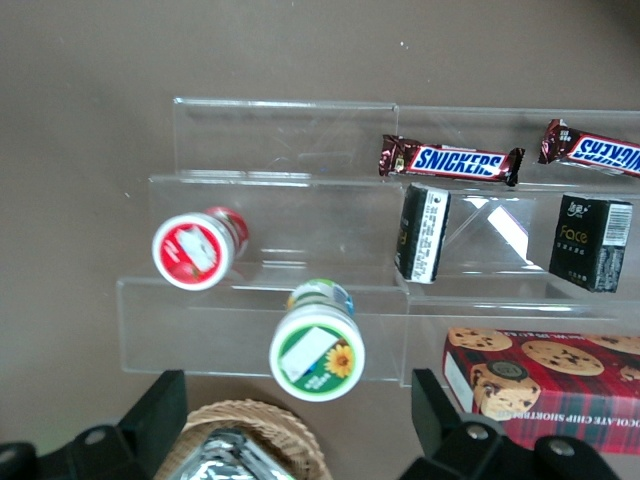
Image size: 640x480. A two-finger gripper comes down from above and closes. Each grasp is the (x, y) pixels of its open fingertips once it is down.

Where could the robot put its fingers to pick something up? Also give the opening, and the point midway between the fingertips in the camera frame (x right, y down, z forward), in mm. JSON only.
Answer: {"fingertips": [[428, 135], [461, 190]], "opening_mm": 70, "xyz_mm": [129, -83, 412]}

